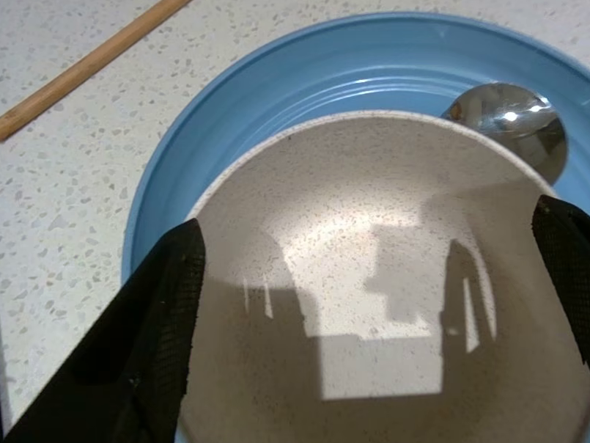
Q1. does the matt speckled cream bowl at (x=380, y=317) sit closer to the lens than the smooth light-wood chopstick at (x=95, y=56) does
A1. Yes.

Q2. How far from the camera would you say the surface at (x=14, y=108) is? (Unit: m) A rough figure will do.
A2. I'd estimate 0.23 metres.

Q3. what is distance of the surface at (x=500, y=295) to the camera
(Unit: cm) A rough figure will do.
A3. Estimated at 16 centimetres.

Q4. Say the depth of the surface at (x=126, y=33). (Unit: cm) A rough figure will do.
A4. 24 centimetres from the camera.

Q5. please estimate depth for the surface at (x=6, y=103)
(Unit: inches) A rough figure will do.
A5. 9 inches or so.

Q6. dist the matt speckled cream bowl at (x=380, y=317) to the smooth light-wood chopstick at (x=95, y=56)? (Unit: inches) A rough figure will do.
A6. Approximately 7 inches.

